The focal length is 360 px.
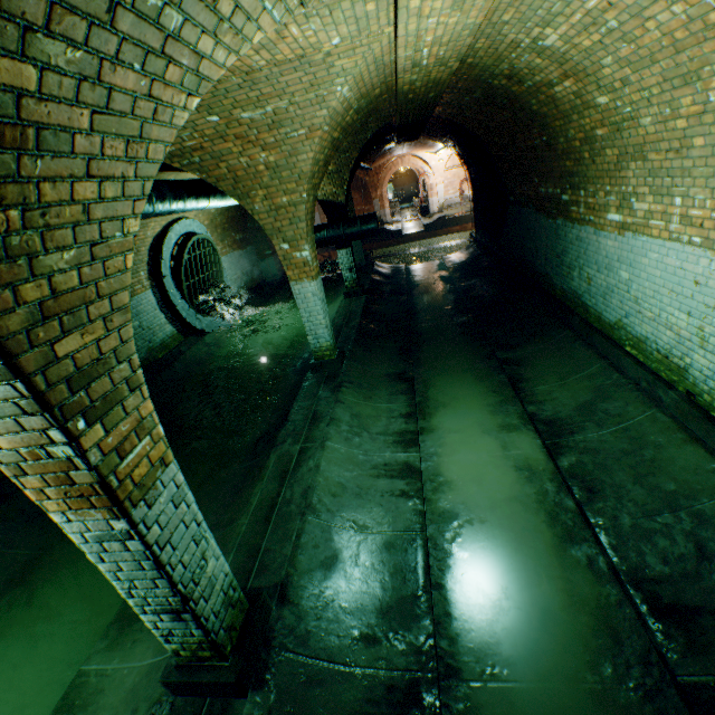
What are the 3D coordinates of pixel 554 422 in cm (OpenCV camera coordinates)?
(275, 91, 499)

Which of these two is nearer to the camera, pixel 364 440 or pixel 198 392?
pixel 364 440

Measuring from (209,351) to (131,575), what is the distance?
8.90 m

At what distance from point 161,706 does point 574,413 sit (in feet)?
17.7

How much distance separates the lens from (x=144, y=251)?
9.17 metres

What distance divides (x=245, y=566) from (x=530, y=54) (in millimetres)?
6534

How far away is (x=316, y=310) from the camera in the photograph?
262 inches

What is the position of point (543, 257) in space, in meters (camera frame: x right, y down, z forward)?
(4.08, -2.19, 7.85)

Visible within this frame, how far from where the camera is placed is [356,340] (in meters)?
8.36

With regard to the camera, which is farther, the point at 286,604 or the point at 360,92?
the point at 360,92

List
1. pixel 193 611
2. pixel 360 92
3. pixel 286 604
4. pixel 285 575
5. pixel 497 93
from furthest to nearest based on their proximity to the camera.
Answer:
1. pixel 497 93
2. pixel 360 92
3. pixel 285 575
4. pixel 286 604
5. pixel 193 611

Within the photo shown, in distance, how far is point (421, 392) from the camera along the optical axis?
6.62 m

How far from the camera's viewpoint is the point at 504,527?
3896 millimetres

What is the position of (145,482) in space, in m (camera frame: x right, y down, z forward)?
(-1.24, 0.73, 2.09)

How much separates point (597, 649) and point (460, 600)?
41.8 inches

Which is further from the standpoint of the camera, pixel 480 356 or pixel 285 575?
pixel 480 356

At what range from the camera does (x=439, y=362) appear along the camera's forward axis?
7512 mm

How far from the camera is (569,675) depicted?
2719 millimetres

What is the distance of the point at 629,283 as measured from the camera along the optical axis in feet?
16.0

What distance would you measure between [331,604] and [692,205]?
522 cm

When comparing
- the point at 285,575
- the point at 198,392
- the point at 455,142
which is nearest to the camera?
the point at 285,575

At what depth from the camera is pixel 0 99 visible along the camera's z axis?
1.10 m

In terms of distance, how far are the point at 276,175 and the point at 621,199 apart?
4.73 metres
